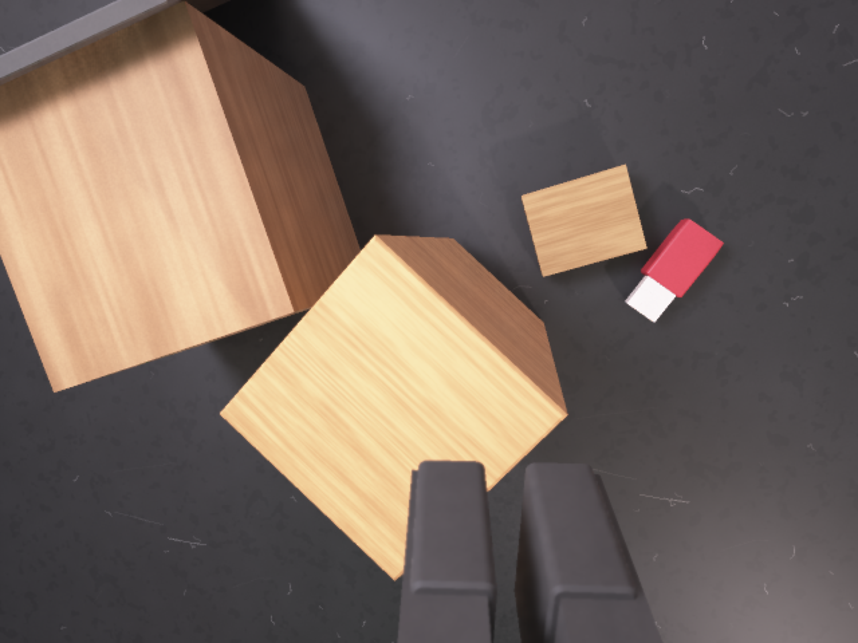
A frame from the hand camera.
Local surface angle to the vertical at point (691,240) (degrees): 89°
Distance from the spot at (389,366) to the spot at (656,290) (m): 0.16m
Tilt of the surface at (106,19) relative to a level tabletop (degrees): 27°
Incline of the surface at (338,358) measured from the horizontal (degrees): 0°
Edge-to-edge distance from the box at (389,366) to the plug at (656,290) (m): 0.04m
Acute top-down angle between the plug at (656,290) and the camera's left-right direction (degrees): 55°
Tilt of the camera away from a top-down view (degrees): 12°
